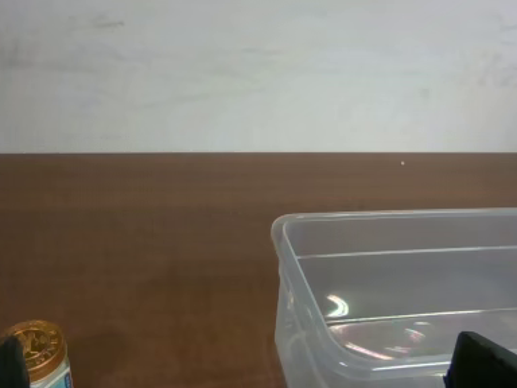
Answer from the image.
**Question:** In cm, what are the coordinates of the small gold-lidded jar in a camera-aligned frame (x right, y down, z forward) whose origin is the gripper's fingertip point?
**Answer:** (-11.5, 4.2, 15.4)

